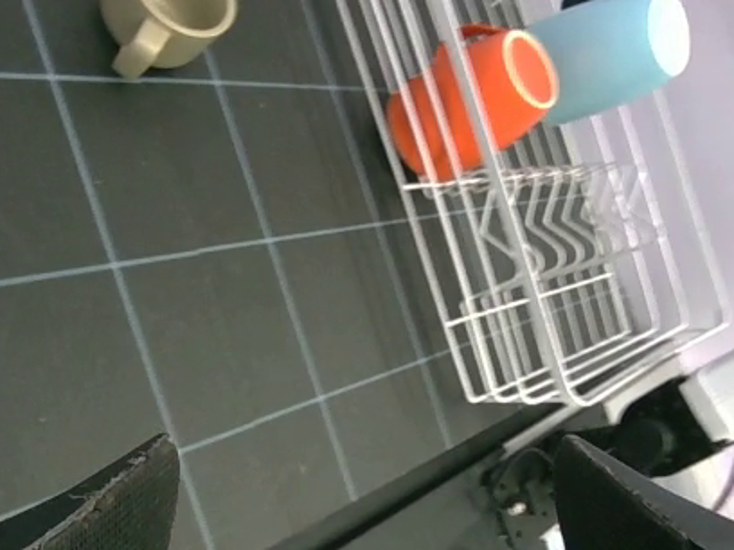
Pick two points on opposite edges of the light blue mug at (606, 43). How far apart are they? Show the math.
Actual size ≈ 7.5 cm
Edges: (592, 1), (626, 102)
Apparent size = √((626 − 592)² + (102 − 1)²) = 107 px
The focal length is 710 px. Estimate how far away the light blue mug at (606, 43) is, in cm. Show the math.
Distance from the camera = focal length × actual size ÷ apparent size = 710 × 7.5 ÷ 107 = 49.8 cm
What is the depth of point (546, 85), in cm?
48.6
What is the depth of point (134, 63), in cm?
38.5
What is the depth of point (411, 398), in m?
0.52
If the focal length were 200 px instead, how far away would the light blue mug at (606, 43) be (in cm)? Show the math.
Distance from the camera = focal length × actual size ÷ apparent size = 200 × 7.5 ÷ 107 = 14.0 cm
